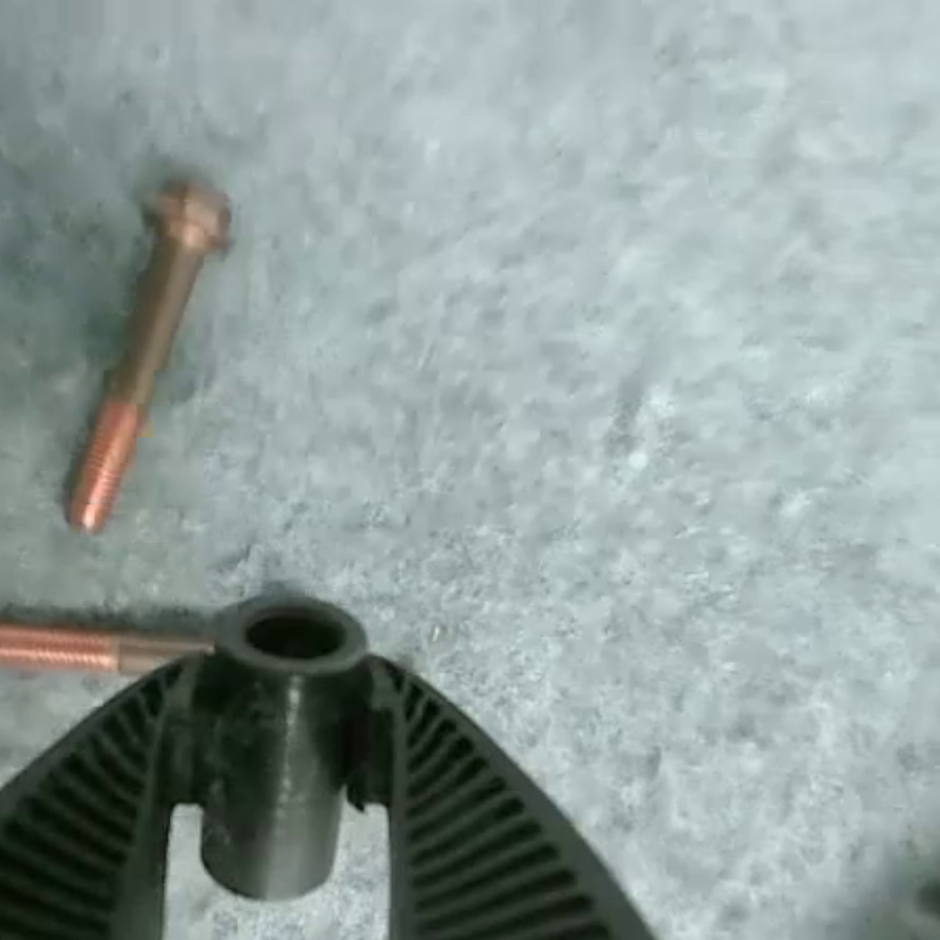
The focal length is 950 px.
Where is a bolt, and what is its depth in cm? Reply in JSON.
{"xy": [190, 215], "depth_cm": 19.6}
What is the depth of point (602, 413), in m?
0.22
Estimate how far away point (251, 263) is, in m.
0.21
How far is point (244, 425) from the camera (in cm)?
20.9
